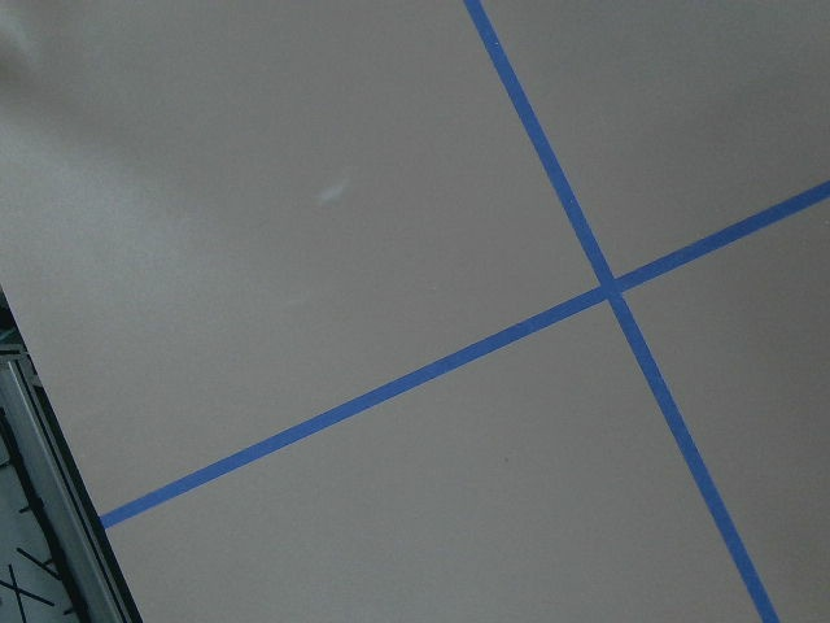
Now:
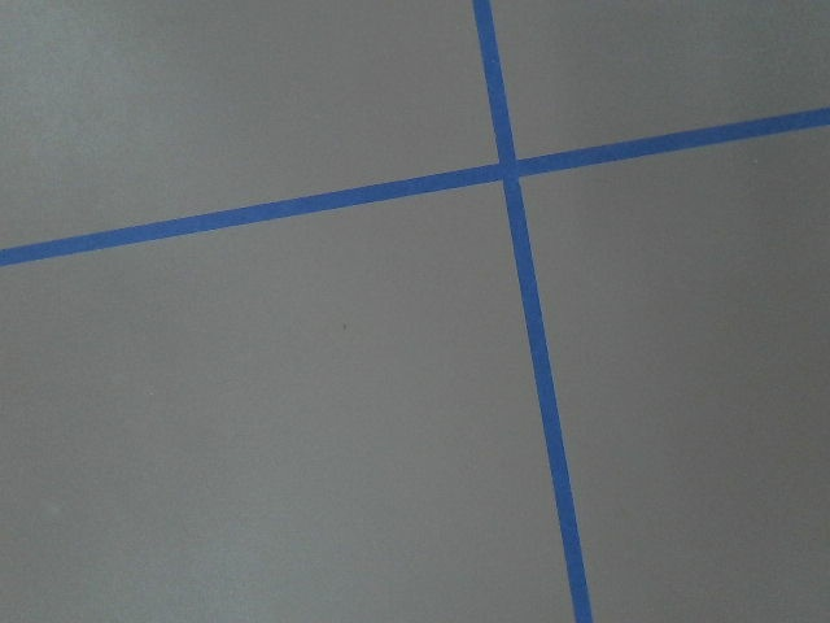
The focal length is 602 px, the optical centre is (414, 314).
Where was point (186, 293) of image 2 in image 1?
[365, 466]
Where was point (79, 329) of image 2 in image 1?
[285, 518]
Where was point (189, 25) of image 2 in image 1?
[308, 243]
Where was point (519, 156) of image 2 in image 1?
[616, 275]
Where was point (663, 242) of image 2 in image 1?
[763, 314]
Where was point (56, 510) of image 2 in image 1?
out of view
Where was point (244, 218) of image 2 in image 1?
[397, 390]
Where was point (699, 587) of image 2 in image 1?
out of view
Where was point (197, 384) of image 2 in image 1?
[395, 540]
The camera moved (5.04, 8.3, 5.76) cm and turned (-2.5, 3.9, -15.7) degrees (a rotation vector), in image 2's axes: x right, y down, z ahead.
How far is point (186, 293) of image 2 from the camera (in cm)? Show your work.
In image 1: (365, 466)
Lens distortion: small
With the camera's turn undone = (365, 466) rotated by (2.5, -3.9, 15.7) degrees = (289, 416)
Shift in y = 416 − 293 = 123 px
Pixels from centre = 416 − 314 = 102 px
Depth = (focal length × move down − pixels from centre × move ahead) ÷ shift = (602 × 8.3 − 102 × 5.76) ÷ 123 = (4996.6 − 587.52) ÷ 123 = 4409.08 ÷ 123 = 35.8 cm
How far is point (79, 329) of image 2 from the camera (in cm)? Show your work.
In image 1: (285, 518)
Lens distortion: small
With the camera's turn undone = (285, 518) rotated by (2.5, -3.9, 15.7) degrees = (196, 445)
Shift in x = 196 − 79 = 117 px
Pixels from centre = 196 − 414 = -218 px
Depth = (focal length × move right − pixels from centre × move ahead) ÷ shift = (602 × 5.04 − (-218) × 5.76) ÷ 117 = (3034.08 − (-1255.68)) ÷ 117 = 4289.76 ÷ 117 = 36.7 cm
